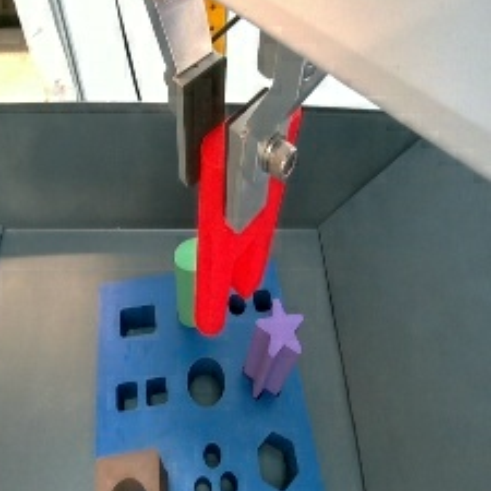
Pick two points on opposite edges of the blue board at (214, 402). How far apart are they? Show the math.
Real size ≈ 22.4 cm
Opposite edges: (99, 402), (302, 402)
Size in pixels = 302 - 99 = 203 px
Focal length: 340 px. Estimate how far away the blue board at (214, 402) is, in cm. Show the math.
Depth = focal length · real size / size in pixels = 340 · 22.4 / 203 = 37.5 cm
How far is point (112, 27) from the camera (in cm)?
44.7
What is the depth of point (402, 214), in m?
0.434
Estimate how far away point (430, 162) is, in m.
0.421
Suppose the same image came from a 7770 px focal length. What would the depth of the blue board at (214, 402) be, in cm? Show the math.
Depth = focal length · real size / size in pixels = 7770 · 22.4 / 203 = 857.4 cm
